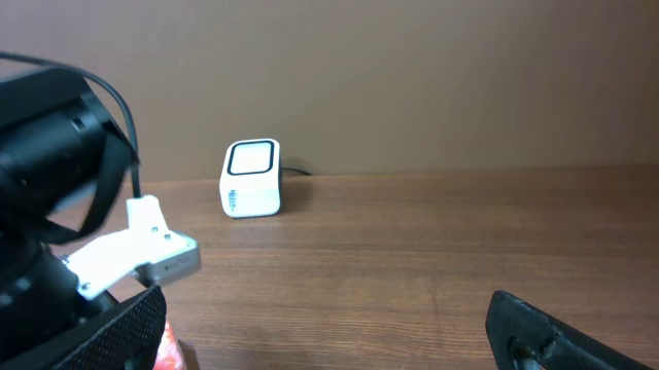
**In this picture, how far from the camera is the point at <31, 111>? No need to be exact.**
6 inches

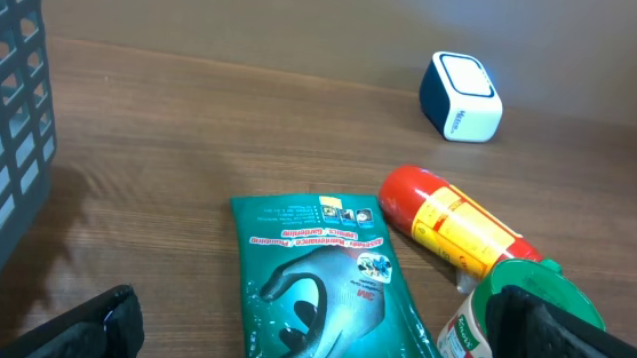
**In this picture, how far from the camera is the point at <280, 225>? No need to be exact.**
12 inches

